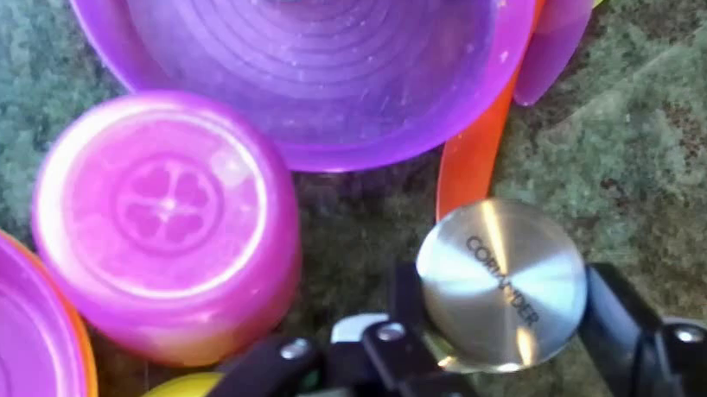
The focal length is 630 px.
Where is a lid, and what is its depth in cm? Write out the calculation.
Position in the image: (499, 261)
Edges: (477, 203), (531, 364)
Size in pixels = √((531 − 477)² + (364 − 203)²) = 170 px
Actual size ≈ 4.3 cm
Distance from the camera = focal length × actual size ÷ size in pixels = 630 × 4.3 ÷ 170 = 15.9 cm
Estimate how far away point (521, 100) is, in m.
0.277
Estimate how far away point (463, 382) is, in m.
0.102
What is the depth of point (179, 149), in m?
0.143
